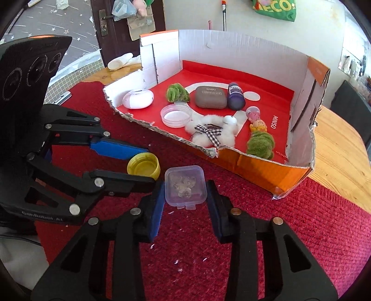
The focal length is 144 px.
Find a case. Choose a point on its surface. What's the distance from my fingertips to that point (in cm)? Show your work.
Where the fingertips would meet: at (185, 187), depth ≈ 12.9 cm
Case: at (185, 189), depth ≈ 10.2 cm
Ahead = object depth - fingertip depth = 10.2 - 12.9 = -2.7 cm
Right of the fingertips ≈ 0.0 cm
Down from the fingertips ≈ -0.6 cm
Straight-line distance = √(ahead² + right² + down²) = √((-2.7)² + 0.0² + (-0.6)²) = 2.8 cm
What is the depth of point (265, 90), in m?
0.22
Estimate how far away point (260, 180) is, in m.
0.11
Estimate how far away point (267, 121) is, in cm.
17.8
